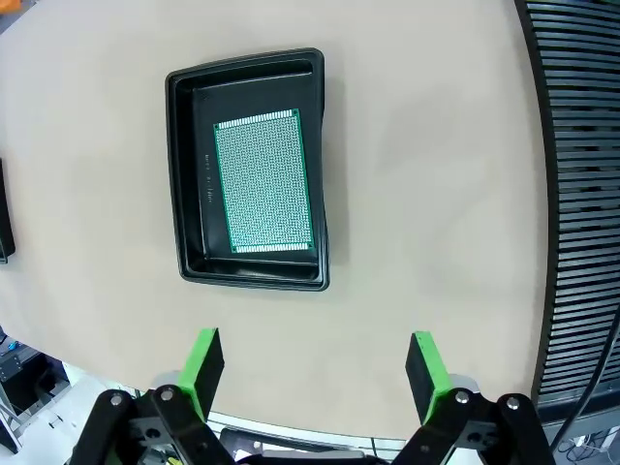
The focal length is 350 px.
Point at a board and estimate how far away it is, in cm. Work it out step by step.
Pixel: (263, 181)
Edges: (255, 115), (272, 250)
Size in pixels = sqrt((272 - 255)^2 + (250 - 115)^2) = 136 px
Actual size: about 12.0 cm
Distance = focal length * actual size / size in pixels = 350 * 12.0 / 136 = 30.9 cm
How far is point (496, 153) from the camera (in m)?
0.24
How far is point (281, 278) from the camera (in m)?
0.29
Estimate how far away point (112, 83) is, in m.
0.31
